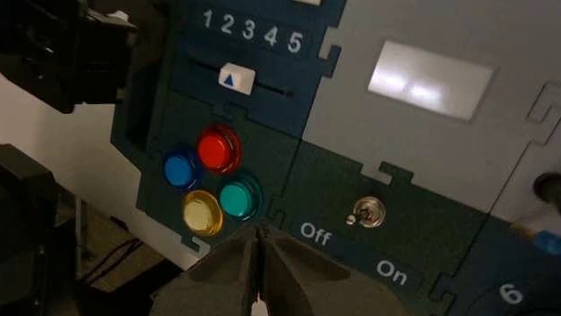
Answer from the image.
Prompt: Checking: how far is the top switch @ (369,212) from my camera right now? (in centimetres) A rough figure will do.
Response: 20 centimetres

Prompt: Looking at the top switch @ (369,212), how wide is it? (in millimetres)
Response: 17 millimetres

